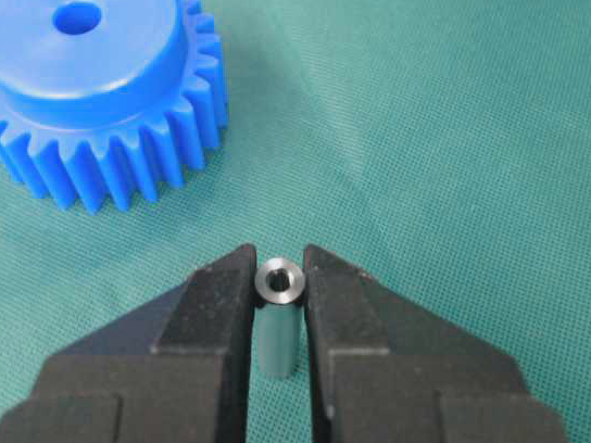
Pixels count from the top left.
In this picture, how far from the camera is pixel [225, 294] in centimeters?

11.8

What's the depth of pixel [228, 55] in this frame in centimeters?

25.6

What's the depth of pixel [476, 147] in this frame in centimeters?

23.4

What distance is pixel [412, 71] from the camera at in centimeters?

25.1

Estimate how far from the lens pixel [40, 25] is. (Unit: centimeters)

20.3

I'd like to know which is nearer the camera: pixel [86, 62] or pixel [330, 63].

pixel [86, 62]

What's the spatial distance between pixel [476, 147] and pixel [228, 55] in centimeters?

9.3

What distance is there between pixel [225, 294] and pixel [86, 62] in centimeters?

10.7

